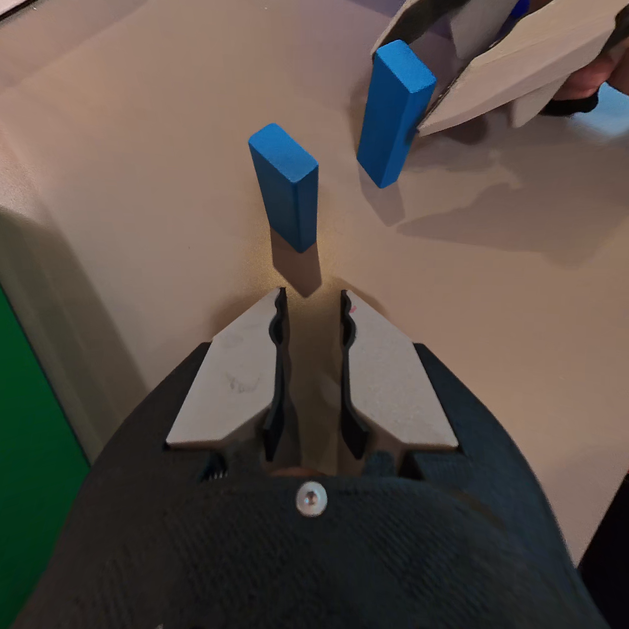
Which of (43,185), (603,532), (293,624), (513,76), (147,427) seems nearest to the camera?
(293,624)

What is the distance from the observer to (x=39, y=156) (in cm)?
17.6

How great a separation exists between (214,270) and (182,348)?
0.160 feet

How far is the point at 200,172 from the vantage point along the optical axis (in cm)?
17.5

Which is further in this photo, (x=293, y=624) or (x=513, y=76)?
(x=513, y=76)

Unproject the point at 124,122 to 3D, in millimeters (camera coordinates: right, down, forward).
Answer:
(-132, -133, 183)

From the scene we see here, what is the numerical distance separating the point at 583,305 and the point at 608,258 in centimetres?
3.7

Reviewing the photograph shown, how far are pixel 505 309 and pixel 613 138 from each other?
0.16 m

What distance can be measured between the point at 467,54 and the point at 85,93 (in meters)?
0.26

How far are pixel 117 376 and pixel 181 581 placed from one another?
0.445ft

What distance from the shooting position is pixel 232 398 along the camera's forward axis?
0.242ft

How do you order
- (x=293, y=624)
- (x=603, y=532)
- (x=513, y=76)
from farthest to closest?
1. (x=603, y=532)
2. (x=513, y=76)
3. (x=293, y=624)

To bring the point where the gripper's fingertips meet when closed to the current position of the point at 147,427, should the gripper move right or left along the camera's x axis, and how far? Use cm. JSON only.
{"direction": "left", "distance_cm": 4.1}

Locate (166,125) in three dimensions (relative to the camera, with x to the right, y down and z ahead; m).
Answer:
(-0.102, -0.131, 0.183)

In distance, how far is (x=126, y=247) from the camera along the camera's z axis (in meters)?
0.16

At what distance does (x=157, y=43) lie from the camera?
200 mm

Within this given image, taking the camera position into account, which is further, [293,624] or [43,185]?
[43,185]

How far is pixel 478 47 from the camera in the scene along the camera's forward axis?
0.15 m

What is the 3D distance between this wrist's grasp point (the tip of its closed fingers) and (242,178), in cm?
9.1

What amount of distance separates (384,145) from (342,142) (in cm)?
4.7

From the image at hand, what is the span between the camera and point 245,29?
0.670 ft

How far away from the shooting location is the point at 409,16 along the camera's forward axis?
0.12m

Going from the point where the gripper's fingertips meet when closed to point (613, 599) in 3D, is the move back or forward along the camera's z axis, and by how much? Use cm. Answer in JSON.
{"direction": "forward", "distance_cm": 2.0}

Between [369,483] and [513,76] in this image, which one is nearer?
[369,483]

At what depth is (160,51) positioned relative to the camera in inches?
7.80

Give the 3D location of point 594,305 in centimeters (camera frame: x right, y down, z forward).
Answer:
(16.5, -0.5, 15.6)

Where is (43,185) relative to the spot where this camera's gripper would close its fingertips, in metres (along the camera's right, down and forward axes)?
(-0.175, -0.069, 0.018)
